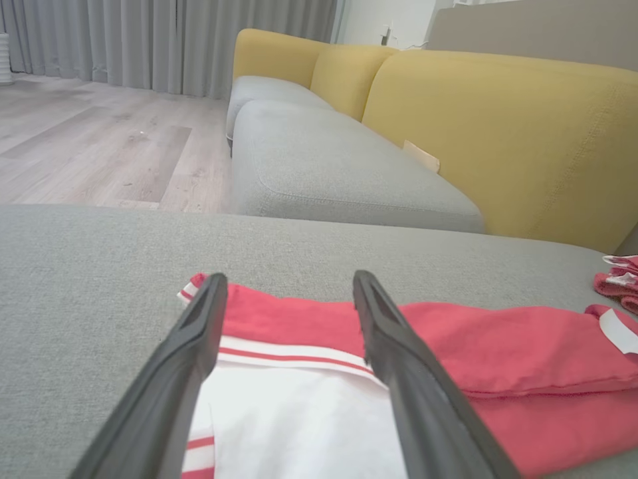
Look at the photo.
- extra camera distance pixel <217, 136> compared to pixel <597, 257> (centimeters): 154
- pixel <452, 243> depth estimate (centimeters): 48
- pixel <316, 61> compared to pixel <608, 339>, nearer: pixel <608, 339>
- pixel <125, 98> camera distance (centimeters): 264
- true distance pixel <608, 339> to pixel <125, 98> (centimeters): 328
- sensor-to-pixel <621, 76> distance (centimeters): 67
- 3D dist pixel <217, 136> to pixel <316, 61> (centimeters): 108
